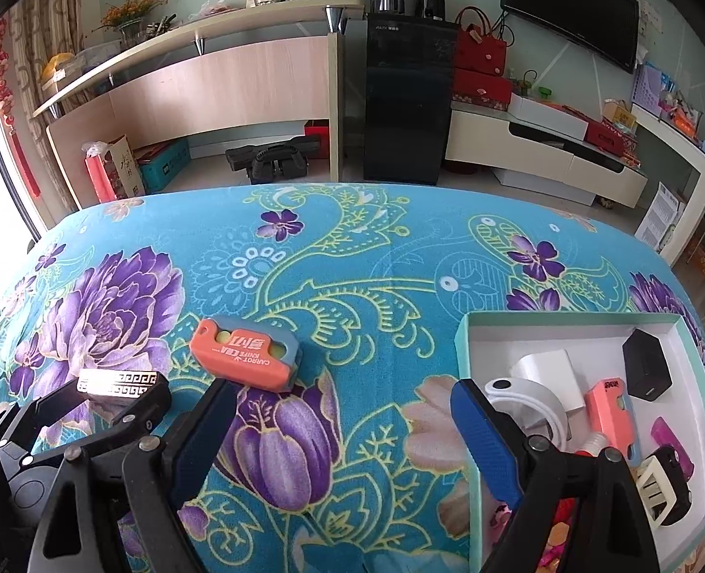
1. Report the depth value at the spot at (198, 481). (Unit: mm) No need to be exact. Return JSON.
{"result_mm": 66}
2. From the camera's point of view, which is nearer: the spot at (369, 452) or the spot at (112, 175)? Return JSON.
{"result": "spot at (369, 452)"}
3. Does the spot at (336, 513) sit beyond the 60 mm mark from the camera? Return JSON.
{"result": true}
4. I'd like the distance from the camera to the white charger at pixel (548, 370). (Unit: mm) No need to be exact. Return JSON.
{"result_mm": 146}
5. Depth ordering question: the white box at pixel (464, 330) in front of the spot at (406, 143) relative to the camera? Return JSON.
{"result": true}
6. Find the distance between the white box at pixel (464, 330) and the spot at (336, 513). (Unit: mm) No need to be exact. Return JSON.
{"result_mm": 127}
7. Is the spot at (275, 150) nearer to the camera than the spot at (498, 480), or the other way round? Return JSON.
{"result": "spot at (498, 480)"}
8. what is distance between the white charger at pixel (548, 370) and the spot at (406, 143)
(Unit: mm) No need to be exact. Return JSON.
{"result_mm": 1108}
